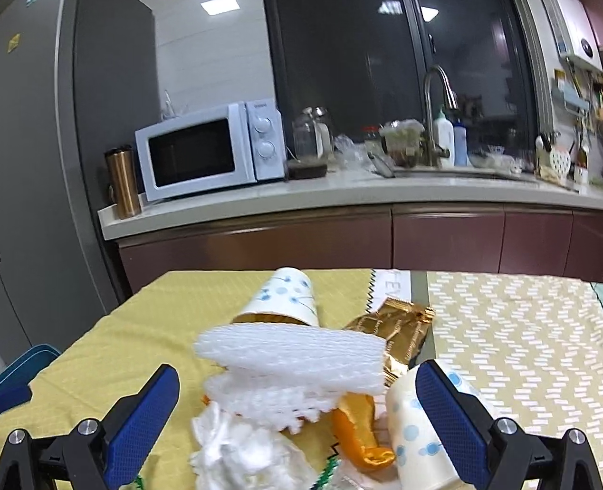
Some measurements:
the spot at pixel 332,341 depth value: 164 mm
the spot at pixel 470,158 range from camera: 1127 mm
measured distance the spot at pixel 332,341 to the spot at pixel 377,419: 79 mm
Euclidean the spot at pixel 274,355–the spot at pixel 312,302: 141 mm
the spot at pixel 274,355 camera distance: 150 mm
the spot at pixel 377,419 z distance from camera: 179 mm
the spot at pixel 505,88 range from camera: 1176 mm
